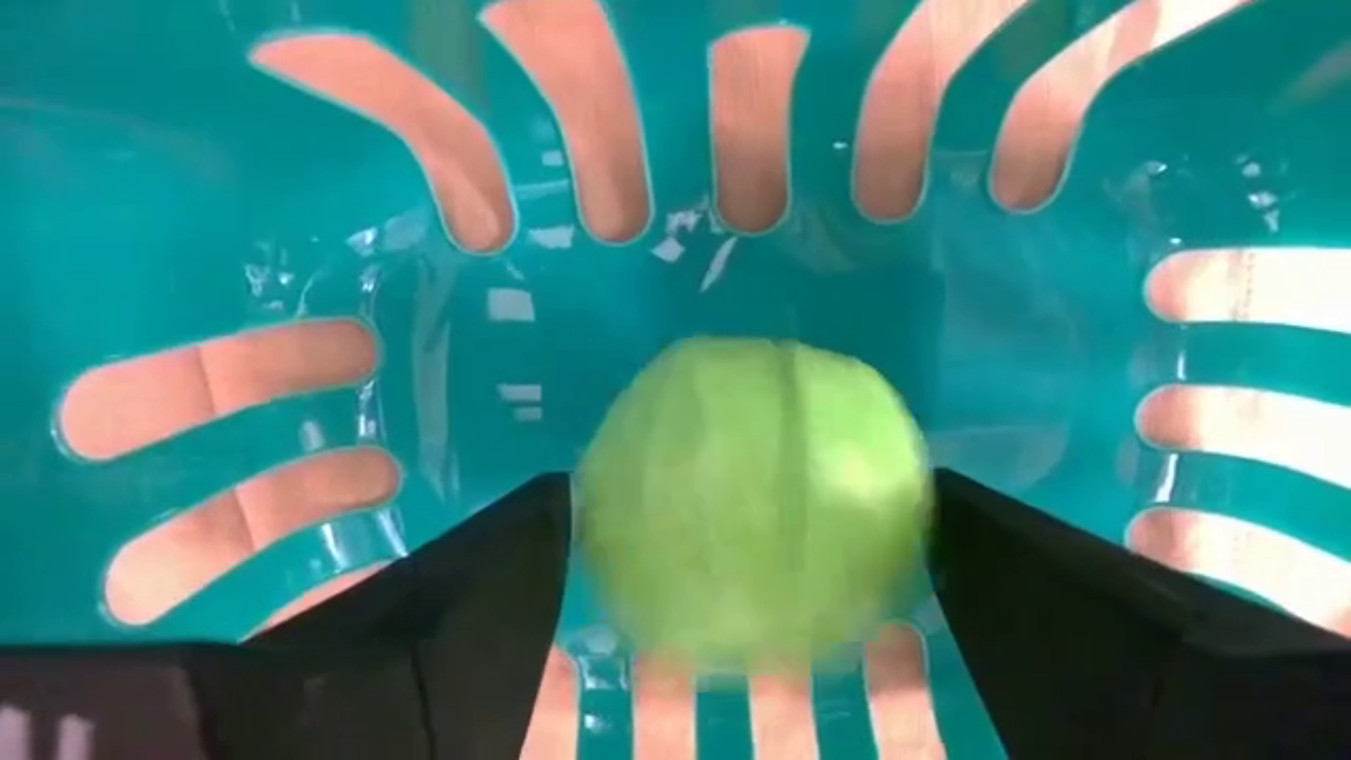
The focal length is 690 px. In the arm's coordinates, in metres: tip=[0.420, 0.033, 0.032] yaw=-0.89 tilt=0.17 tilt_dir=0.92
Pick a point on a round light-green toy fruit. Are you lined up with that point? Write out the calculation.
Round light-green toy fruit: pixel (752, 476)
Going straight down, the gripper lands at: (755, 497)
Offset right in the image ~ -0.001 m
Offset up in the image ~ 0.007 m
Image right, in the arm's axes = (cos(yaw), sin(yaw)) = (cos(-0.89), sin(-0.89)) = (0.629, -0.777)
Image up, in the arm's axes = (-sin(yaw), cos(yaw)) = (0.777, 0.629)
Move = offset right * image right + offset up * image up = -0.001 * (0.629, -0.777) + 0.007 * (0.777, 0.629) = (0.005, 0.005) m
New position = tip + move = (0.420, 0.033) + (0.005, 0.005) = (0.425, 0.038) m
Length of the move = sqrt(0.005**2 + 0.005**2) = 0.007 m
Lined up (within 0.02 m)? 0.007 < 0.02, so yes
